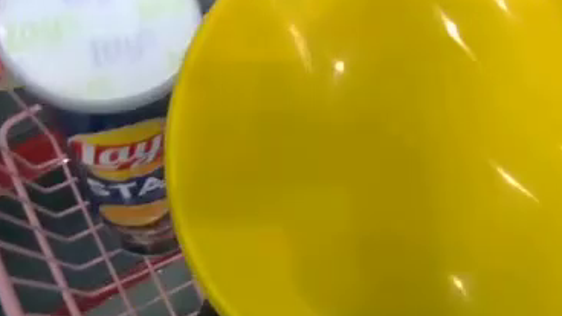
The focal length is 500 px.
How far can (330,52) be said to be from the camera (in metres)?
0.084

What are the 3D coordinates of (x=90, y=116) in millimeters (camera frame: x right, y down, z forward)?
(-72, -15, 200)

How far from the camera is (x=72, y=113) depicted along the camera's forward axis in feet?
0.653

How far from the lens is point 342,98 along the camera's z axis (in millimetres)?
83

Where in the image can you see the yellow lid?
(408,158)

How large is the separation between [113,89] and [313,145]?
131mm

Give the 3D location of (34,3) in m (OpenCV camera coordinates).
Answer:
(-0.090, -0.056, 0.200)

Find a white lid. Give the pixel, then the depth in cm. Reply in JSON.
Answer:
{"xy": [93, 28], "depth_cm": 19.9}

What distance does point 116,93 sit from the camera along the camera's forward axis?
19.3cm

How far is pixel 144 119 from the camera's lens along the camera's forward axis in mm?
209

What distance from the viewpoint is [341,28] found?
0.277ft

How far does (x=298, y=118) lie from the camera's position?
0.083 metres

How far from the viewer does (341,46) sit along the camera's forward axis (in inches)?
3.31
